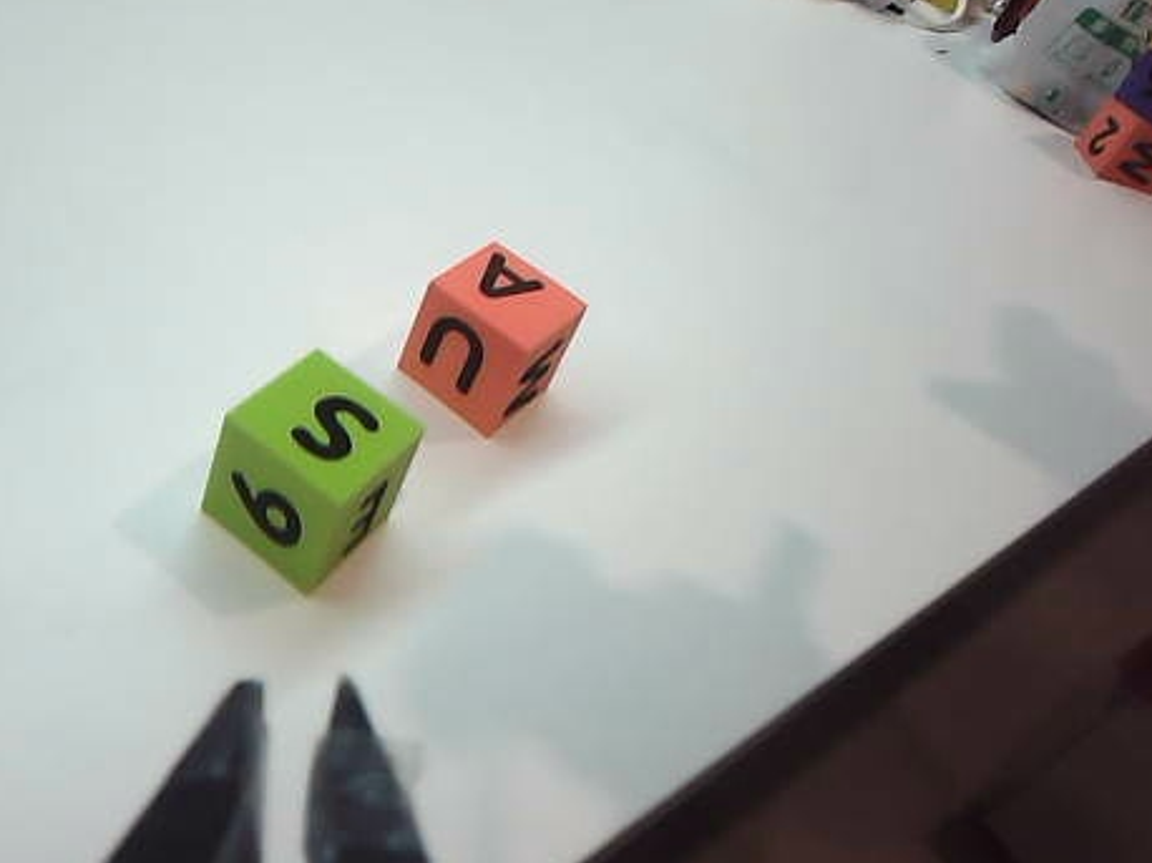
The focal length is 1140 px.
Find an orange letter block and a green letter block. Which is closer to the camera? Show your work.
Orange letter block: pixel (496, 323), depth ≈ 44.8 cm
Green letter block: pixel (318, 449), depth ≈ 36.6 cm
Depths: 36.6 < 44.8
Closer to the camera: green letter block
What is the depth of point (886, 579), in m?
0.477
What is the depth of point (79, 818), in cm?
31.3
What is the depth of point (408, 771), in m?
0.351
